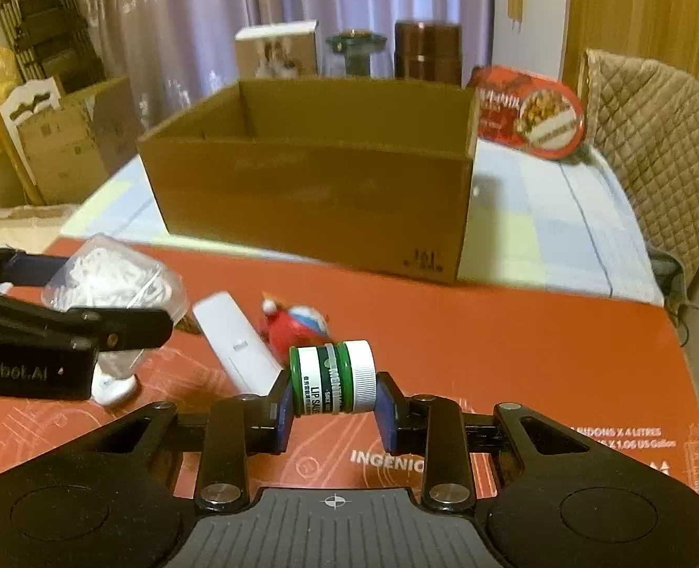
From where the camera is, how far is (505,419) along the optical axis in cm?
8.3

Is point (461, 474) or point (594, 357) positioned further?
point (594, 357)

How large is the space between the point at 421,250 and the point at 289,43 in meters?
0.419

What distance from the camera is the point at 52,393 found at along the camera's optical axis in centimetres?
8.1

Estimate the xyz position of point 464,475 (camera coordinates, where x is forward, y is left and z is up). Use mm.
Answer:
(62, -21, -34)

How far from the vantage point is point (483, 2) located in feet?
3.472

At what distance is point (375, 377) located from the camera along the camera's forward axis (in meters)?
0.130

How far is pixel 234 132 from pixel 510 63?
0.870 meters

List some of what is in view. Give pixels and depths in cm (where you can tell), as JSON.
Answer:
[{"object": "quilted chair", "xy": [664, 146]}, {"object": "white remote", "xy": [237, 349], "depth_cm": 29.1}, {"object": "red mat", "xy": [518, 344], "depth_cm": 30.0}, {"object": "floss box", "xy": [111, 279], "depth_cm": 15.7}, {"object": "cardboard box", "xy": [310, 188], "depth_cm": 32.3}, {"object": "round red tin", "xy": [529, 115], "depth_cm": 51.9}]

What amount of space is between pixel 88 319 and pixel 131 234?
38.9 centimetres

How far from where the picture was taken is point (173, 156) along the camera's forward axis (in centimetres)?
34.3

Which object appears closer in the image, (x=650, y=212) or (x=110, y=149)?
(x=650, y=212)

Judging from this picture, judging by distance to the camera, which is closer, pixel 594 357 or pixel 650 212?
pixel 594 357

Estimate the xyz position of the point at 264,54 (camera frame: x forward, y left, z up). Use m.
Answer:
(0.529, 0.130, 0.363)

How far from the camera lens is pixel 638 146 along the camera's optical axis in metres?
0.528

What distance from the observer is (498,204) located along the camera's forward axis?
448 mm

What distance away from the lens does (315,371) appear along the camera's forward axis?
12.9 cm

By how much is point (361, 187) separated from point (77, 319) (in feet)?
0.797
